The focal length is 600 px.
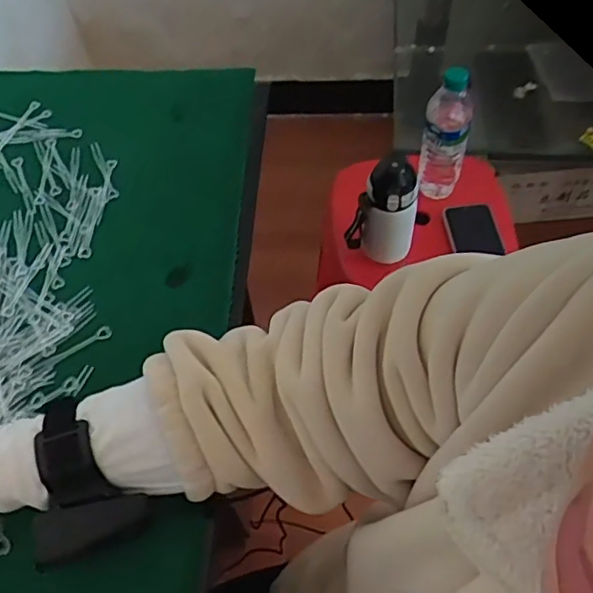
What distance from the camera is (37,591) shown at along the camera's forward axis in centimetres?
44.7

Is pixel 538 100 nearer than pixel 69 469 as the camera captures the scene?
No

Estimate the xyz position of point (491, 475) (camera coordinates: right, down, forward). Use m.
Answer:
(0.061, 0.056, 0.188)

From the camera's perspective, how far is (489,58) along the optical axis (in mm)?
1102

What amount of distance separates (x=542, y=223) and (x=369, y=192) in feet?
2.572

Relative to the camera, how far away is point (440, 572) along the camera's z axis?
312mm

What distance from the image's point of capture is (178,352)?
409 mm

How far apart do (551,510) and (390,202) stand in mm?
629

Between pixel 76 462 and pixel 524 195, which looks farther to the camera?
pixel 524 195

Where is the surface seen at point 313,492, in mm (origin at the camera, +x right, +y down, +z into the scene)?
(11, 131, 399)

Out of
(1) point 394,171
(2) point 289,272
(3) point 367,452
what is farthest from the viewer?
(2) point 289,272

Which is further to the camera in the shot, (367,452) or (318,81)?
(318,81)

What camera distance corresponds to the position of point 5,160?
2.061 feet

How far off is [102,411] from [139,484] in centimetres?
5.4

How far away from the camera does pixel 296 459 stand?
0.397 meters

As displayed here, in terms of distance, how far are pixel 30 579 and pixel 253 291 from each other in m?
0.872

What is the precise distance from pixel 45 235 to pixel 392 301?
1.211 ft

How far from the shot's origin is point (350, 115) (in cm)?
163.7

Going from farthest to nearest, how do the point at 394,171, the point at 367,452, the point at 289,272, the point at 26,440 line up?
the point at 289,272, the point at 394,171, the point at 26,440, the point at 367,452

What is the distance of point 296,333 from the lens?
1.320 ft

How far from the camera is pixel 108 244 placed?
22.02 inches

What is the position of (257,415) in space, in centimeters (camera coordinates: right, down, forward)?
(-2.6, 7.8, 39.2)

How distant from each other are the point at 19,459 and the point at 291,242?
3.195ft
